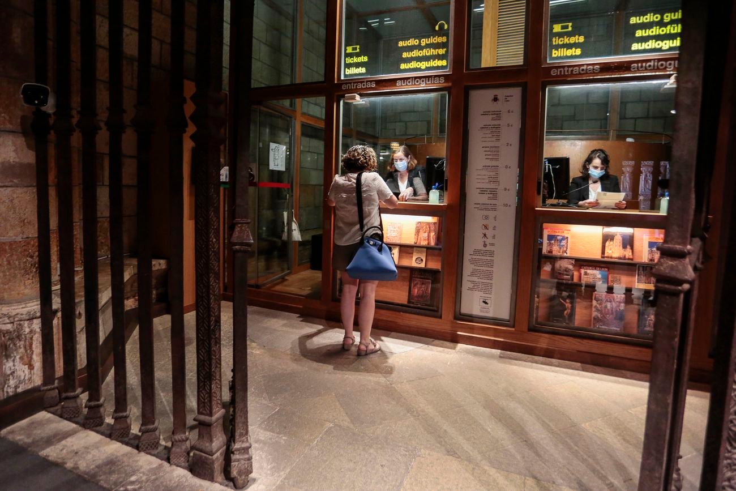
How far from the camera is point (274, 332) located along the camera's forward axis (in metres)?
4.45

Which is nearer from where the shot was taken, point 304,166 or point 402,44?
point 402,44

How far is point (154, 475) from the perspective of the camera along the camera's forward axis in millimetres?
2119

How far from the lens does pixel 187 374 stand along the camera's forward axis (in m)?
3.42

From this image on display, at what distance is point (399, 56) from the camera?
182 inches

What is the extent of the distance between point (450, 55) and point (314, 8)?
3150mm

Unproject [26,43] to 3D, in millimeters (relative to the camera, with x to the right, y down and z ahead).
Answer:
(-1987, -1172, 2609)

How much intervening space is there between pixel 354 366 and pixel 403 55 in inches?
123

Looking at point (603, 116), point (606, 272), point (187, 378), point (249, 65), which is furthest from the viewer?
point (603, 116)

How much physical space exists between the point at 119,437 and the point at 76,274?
66.4 inches

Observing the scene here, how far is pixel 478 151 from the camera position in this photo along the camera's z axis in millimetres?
4215

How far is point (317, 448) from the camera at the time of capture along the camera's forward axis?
245cm

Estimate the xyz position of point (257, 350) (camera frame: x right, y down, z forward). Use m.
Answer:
(-0.97, 0.92, 3.95)

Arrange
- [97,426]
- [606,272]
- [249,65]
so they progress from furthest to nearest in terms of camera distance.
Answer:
[606,272], [97,426], [249,65]

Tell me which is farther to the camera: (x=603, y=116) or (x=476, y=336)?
(x=603, y=116)

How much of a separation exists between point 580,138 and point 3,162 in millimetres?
4753

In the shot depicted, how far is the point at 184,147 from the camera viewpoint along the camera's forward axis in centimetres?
475

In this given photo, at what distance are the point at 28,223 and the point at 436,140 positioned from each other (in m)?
3.68

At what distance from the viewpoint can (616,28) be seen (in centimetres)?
399

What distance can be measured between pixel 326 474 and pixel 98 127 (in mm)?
2147

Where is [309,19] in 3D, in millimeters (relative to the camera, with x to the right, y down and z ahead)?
(-832, -3239, 6434)

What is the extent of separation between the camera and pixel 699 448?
2.58 m

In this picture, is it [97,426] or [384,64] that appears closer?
[97,426]
